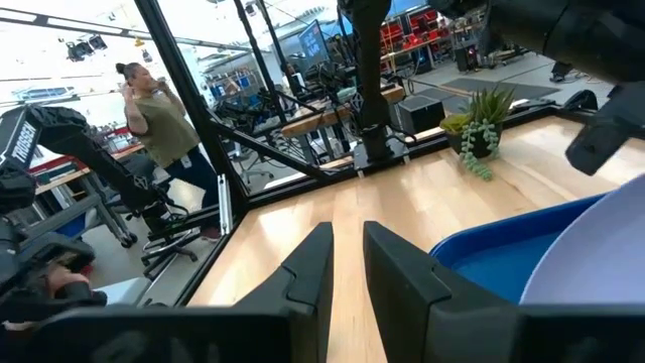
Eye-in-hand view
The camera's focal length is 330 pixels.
Quick one: how much further out is point (x=59, y=96) than point (x=495, y=159)? Reply in plain English.
Answer:
381.3 cm more distance.
Does point (x=354, y=203) sit beyond the 100 cm mark from the camera? Return a boolean.
Answer:
False
What's the z-distance of point (x=36, y=61) from the camera? Reply in plain English.
Answer:
The depth is 422.7 cm.
What's the z-distance of point (x=172, y=212) from the camera? Reply in plain English.
Answer:
It's 96.5 cm away.
In this picture, how far from the camera is point (x=130, y=322)? Reply in plain English.
Answer:
Roughly 3.2 cm from the viewpoint.
the depth at point (x=281, y=16)? Reply in plain English.
Answer:
It's roughly 414.6 cm from the lens.
